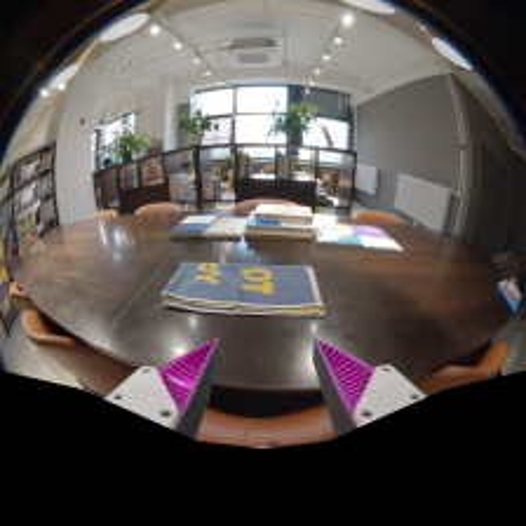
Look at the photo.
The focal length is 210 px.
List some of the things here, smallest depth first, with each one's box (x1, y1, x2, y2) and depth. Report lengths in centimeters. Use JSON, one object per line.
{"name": "stack of books", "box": [162, 263, 324, 317], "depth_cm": 46.6}
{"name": "stack of books", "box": [244, 204, 315, 240], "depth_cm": 77.5}
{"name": "brown leather chair", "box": [352, 209, 404, 225], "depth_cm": 112.4}
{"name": "brown leather chair", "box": [232, 197, 298, 214], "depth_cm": 117.1}
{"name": "brown leather chair", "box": [134, 202, 183, 216], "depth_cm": 120.2}
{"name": "green potted plant", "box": [108, 127, 150, 164], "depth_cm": 165.9}
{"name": "green potted plant", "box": [178, 110, 218, 146], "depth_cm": 175.4}
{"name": "white radiator", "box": [394, 174, 451, 232], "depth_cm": 224.5}
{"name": "white radiator", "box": [355, 164, 378, 195], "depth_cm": 435.9}

